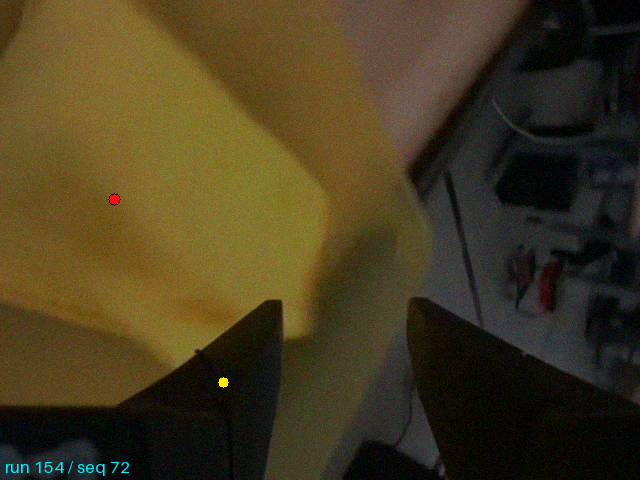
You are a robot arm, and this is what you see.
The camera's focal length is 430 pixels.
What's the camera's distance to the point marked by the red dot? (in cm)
about 17.1 cm
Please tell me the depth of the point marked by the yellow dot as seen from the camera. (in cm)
about 6.4 cm
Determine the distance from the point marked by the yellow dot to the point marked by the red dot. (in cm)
about 13.3 cm
